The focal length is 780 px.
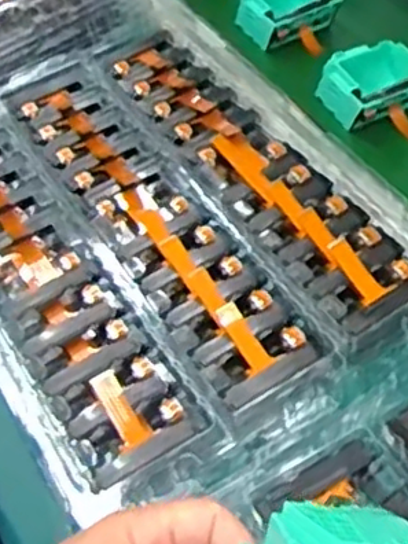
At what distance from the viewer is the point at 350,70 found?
0.643m

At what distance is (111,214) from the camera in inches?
21.16

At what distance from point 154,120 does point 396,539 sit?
38.3 centimetres

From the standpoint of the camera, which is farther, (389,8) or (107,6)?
(389,8)

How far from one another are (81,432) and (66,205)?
7.01 inches

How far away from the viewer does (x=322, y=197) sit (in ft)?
1.711

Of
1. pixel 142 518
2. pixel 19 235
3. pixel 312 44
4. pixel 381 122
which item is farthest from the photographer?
pixel 312 44

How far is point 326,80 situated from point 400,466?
0.347 meters

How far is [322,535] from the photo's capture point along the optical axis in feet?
0.943

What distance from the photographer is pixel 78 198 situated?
0.548m

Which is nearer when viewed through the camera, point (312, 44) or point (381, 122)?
point (381, 122)

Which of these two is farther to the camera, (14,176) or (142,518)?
(14,176)

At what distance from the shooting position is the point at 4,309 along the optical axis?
1.621 feet

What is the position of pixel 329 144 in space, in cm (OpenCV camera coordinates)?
(9.1, -9.3, 56.2)

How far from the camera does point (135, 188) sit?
1.798 ft

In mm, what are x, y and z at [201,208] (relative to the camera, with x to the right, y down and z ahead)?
(-2, -44, 527)

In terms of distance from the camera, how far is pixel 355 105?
60.1 cm

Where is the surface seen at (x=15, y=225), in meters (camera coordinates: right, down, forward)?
(-0.130, -0.032, 0.539)

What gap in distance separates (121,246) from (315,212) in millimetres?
129

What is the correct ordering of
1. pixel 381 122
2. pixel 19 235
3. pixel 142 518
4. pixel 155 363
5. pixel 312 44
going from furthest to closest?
pixel 312 44, pixel 381 122, pixel 19 235, pixel 155 363, pixel 142 518

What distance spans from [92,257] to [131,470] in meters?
0.152

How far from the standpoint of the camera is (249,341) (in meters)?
0.457

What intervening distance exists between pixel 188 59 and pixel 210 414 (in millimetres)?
322
